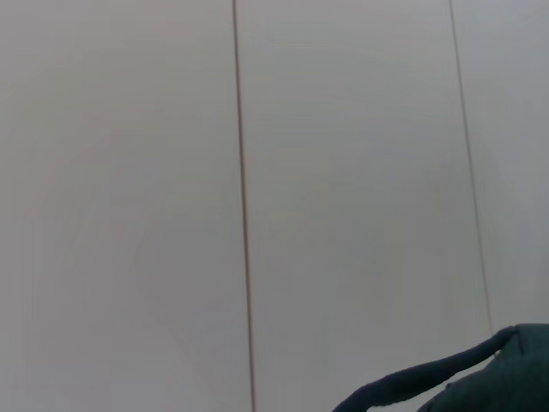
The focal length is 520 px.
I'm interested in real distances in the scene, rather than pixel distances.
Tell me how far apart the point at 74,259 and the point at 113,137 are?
0.361 ft

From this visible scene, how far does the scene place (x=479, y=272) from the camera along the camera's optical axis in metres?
0.700

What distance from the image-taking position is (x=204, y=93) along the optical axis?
0.513m

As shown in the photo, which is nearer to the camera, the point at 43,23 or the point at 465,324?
the point at 43,23

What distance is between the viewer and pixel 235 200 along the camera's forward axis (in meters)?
0.513

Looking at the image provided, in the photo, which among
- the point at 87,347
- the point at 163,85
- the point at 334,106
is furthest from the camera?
the point at 334,106

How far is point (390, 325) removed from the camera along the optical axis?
59.9cm

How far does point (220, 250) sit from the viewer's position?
0.496 metres

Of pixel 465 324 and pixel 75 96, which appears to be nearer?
pixel 75 96

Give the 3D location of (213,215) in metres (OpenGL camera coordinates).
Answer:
(-0.053, -0.007, -0.497)

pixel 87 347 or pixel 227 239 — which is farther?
pixel 227 239

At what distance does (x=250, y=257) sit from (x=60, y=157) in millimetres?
195

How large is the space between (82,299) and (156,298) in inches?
2.41

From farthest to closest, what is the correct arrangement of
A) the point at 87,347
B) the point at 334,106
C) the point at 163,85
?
the point at 334,106
the point at 163,85
the point at 87,347

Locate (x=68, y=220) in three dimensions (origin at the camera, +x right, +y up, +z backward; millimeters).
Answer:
(-162, -9, -425)

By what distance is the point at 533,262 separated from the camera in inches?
30.39

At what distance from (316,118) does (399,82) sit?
0.156 m

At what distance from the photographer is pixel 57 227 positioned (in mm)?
419

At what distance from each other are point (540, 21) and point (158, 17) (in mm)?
706

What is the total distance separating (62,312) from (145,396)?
0.098 metres

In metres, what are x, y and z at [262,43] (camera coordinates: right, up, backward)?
(-0.007, 0.177, -0.563)

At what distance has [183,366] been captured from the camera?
1.502 feet

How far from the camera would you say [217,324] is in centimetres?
48.2
